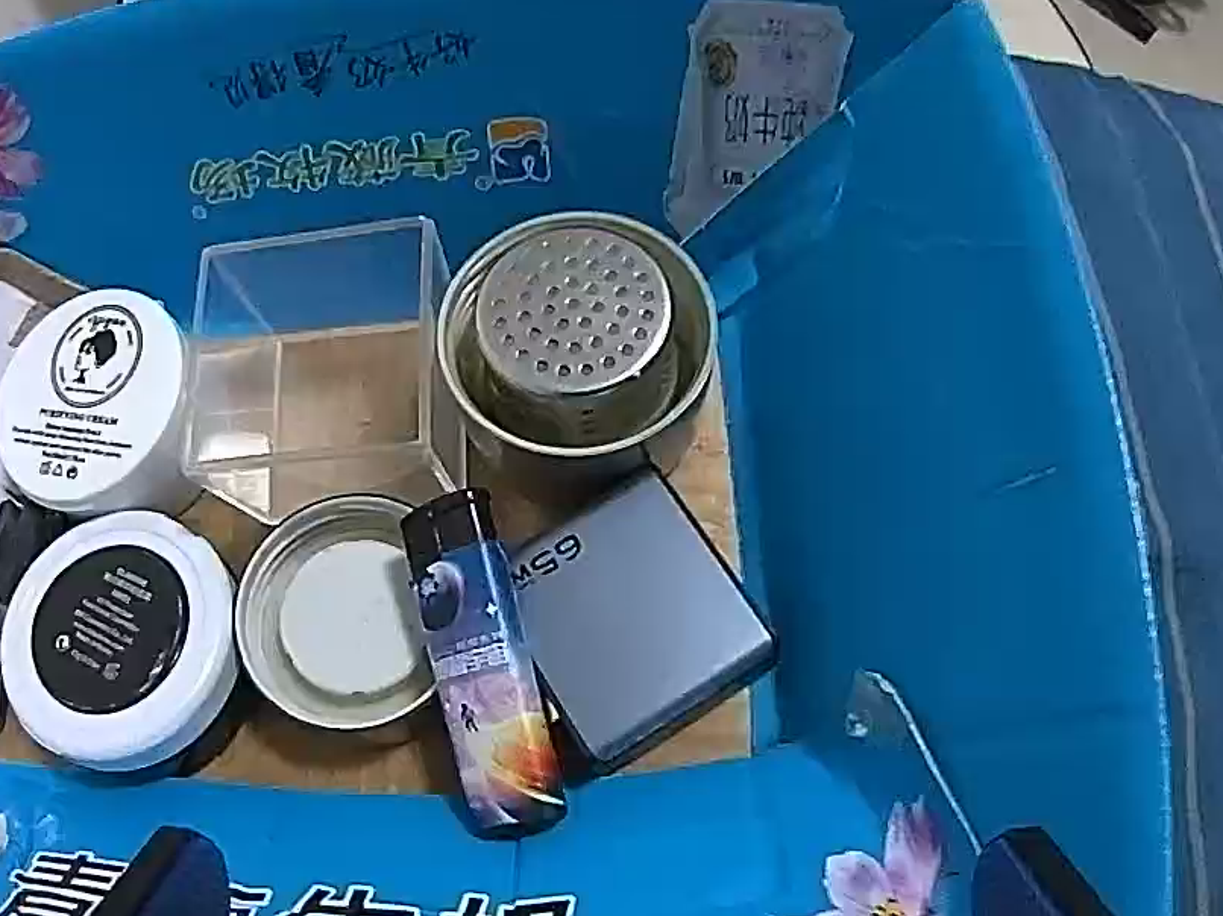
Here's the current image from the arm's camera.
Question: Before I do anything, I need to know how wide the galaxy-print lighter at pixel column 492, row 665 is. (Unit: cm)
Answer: roughly 2.4 cm

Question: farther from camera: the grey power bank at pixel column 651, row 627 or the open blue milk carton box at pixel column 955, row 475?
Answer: the grey power bank

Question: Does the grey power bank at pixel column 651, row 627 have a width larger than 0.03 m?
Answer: yes

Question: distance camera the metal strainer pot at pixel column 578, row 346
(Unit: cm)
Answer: roughly 21.5 cm

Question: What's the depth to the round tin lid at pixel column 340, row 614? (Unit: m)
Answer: roughly 0.239 m

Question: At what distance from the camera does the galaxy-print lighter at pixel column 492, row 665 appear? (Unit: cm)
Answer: roughly 21.4 cm

